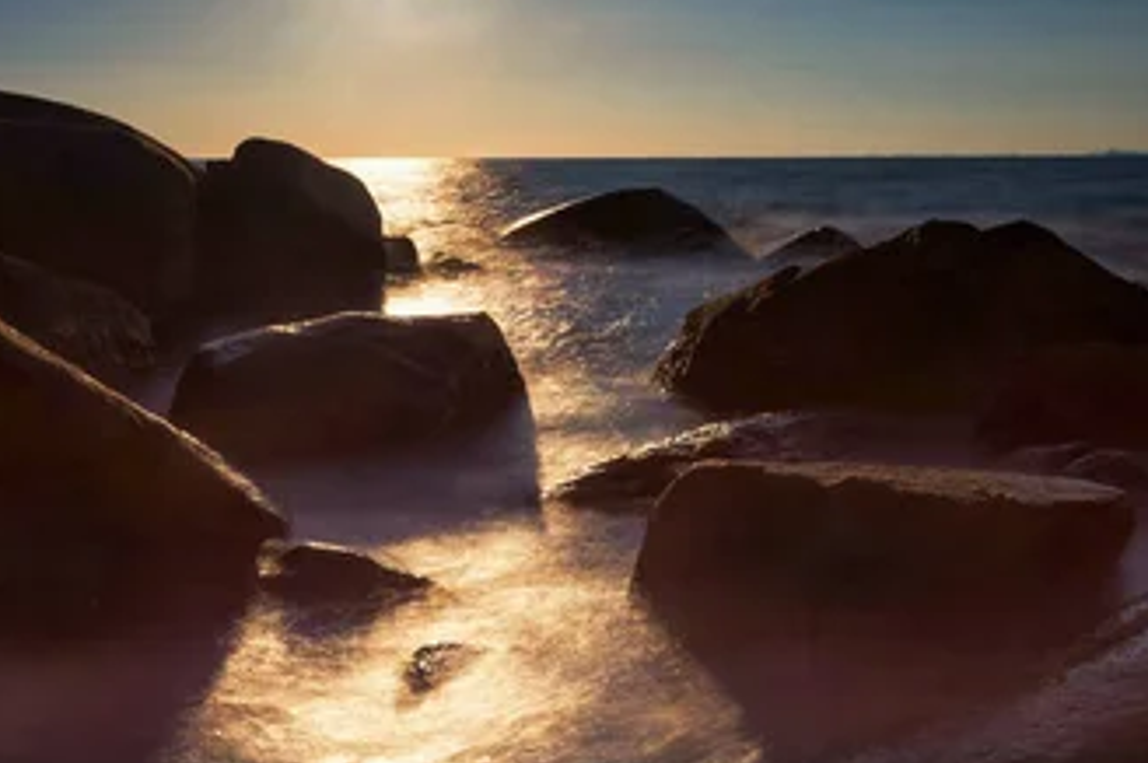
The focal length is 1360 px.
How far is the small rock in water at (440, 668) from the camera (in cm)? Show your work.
Edge pixels: (407, 691), (468, 644)
Physical size ≈ 21.8 cm
Size in pixels = √((468 − 407)² + (691 − 644)²) = 77 px
Depth = focal length × physical size ÷ size in pixels = 1360 × 21.8 ÷ 77 = 385.0 cm
